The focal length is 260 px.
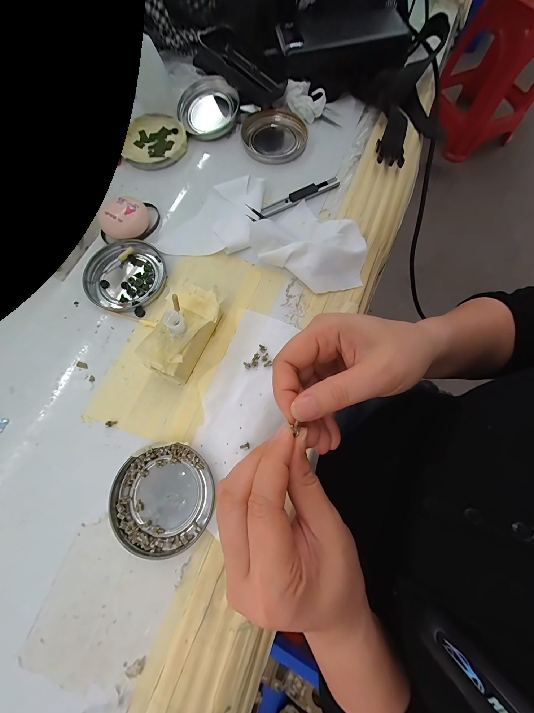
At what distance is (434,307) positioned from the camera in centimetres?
131.3

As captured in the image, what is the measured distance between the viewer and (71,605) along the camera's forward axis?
191 millimetres

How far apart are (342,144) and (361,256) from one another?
0.171 m

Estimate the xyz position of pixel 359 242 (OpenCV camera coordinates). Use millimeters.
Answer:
(91, -111, 253)

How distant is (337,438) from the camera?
177 millimetres

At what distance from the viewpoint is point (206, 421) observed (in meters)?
0.224

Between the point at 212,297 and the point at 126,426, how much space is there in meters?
0.134

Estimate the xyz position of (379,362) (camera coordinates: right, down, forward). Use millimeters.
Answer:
(67, 4, 154)

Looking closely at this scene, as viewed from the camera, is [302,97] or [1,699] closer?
[1,699]

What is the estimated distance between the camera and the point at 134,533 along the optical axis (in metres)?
0.199

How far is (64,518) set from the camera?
20.9 centimetres

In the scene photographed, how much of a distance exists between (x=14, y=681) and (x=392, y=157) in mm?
553

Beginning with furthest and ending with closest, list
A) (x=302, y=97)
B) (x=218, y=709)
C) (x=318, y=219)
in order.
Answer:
(x=302, y=97), (x=318, y=219), (x=218, y=709)

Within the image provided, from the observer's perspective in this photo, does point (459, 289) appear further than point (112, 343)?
Yes

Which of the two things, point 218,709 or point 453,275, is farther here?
point 453,275

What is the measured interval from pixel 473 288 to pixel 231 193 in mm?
1413

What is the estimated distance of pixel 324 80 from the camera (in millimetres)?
330

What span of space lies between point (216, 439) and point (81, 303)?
192 mm

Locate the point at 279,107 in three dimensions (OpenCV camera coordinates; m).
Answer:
(0.016, -0.323, 0.336)

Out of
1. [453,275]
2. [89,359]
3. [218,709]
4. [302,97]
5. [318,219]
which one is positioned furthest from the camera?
[453,275]

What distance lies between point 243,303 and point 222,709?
0.970ft

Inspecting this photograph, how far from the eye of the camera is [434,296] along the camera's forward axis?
1288 mm

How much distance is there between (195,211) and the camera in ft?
0.958
